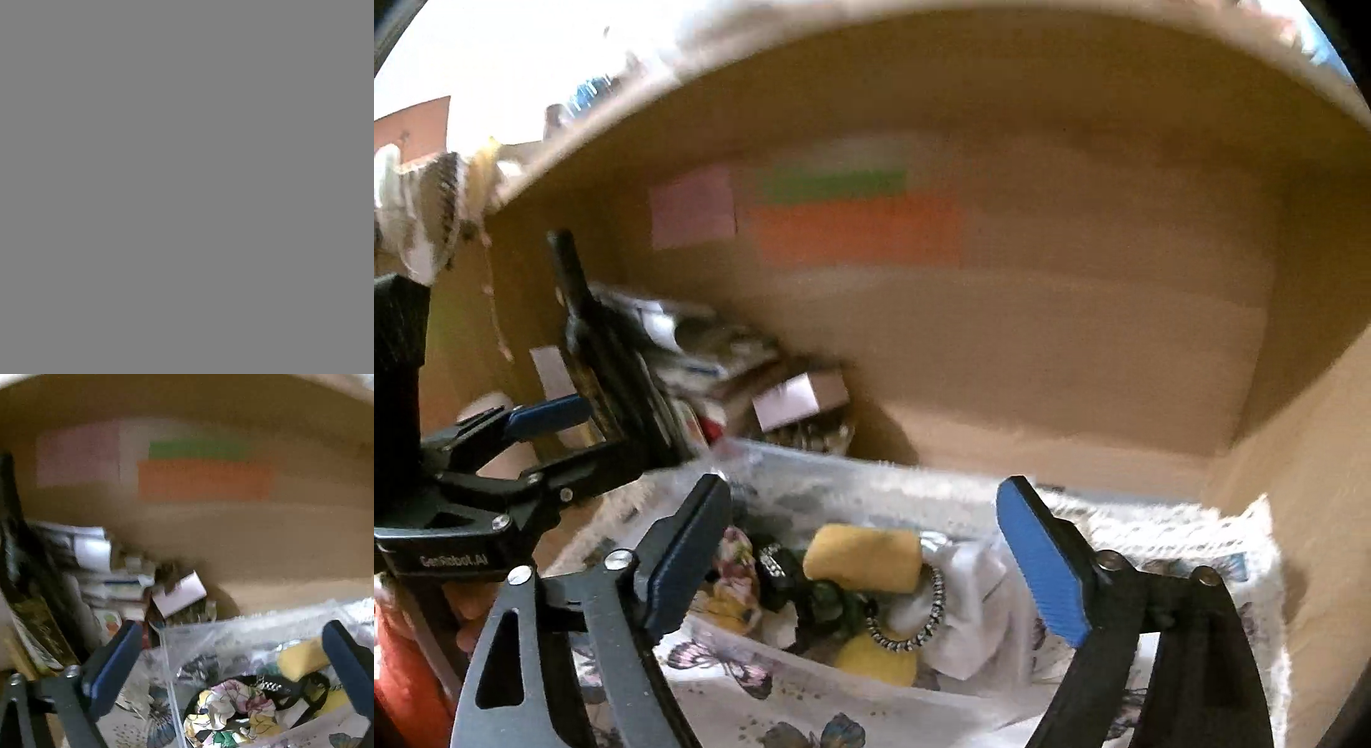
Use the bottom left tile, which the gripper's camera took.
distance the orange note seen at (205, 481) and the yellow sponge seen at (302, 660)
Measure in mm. 276 mm.
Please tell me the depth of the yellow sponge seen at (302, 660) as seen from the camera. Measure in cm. 20.4 cm.
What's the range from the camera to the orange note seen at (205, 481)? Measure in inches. 13.1 in.
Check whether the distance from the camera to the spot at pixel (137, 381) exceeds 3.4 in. Yes.
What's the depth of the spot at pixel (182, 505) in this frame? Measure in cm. 34.7 cm.
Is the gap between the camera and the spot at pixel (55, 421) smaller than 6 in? No.
